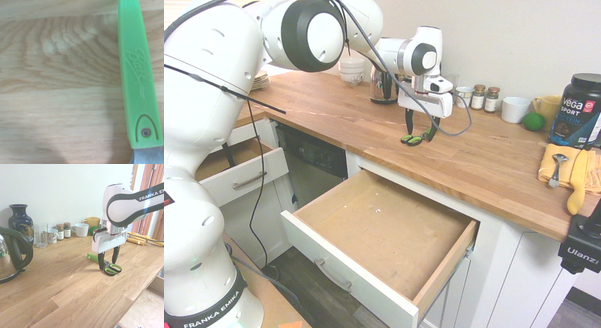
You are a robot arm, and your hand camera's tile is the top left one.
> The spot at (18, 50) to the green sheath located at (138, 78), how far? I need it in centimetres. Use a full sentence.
The Euclidean distance from the spot at (18, 50) to the green sheath located at (138, 78) measures 8.2 centimetres.
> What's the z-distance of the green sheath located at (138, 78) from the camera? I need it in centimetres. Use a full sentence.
Looking through the camera, the green sheath located at (138, 78) is about 12.1 centimetres away.
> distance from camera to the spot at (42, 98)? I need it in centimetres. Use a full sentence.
From where the picture was taken, the spot at (42, 98) is about 14.4 centimetres away.
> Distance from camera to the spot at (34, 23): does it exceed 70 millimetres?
yes
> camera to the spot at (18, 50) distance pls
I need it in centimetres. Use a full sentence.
From the viewpoint of this photo, the spot at (18, 50) is 14.5 centimetres away.
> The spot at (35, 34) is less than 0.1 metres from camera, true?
no
